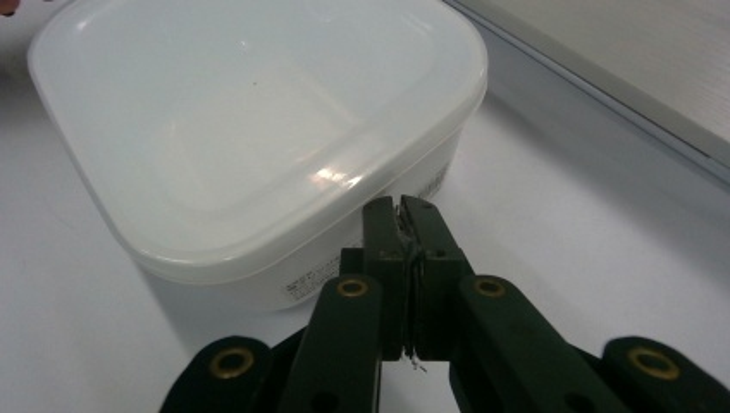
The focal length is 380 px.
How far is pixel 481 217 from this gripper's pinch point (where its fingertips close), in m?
0.056

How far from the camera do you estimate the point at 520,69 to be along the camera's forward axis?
18.8cm

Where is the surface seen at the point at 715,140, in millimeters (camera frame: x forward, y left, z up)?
(146, -138, 26)

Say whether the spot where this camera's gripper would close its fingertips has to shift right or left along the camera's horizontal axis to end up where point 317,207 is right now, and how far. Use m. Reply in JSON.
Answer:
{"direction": "left", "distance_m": 0.020}

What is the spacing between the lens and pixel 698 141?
0.150 meters

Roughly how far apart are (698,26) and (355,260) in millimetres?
204

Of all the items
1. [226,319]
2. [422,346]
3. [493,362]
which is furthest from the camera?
[226,319]

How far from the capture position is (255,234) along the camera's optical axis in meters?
0.082

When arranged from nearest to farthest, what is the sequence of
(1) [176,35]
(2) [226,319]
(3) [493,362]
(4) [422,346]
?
(3) [493,362]
(4) [422,346]
(1) [176,35]
(2) [226,319]

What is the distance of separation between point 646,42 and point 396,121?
0.152 metres

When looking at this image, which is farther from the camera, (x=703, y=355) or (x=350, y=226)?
(x=703, y=355)

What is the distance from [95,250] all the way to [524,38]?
0.720 feet

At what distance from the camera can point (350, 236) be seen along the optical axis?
0.332 feet

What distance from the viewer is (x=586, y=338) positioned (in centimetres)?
12.9

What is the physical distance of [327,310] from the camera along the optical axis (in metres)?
0.063

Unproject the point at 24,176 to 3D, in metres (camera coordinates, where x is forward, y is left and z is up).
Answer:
(0.174, 0.159, 0.014)

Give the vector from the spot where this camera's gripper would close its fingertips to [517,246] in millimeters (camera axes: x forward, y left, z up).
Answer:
(33, -51, -9)

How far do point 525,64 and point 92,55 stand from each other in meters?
0.183

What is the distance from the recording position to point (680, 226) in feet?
0.475

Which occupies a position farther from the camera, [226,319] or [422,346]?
[226,319]

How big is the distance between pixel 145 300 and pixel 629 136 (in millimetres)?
215

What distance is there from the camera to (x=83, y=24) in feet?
0.388

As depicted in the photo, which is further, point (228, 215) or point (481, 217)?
point (481, 217)

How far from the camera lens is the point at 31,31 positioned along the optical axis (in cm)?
22.2

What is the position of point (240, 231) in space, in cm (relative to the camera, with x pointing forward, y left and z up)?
(8.3, 2.7, -0.6)

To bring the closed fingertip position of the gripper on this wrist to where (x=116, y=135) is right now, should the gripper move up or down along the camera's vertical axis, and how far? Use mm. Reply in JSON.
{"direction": "up", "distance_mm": 25}

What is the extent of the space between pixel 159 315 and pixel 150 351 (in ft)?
0.042
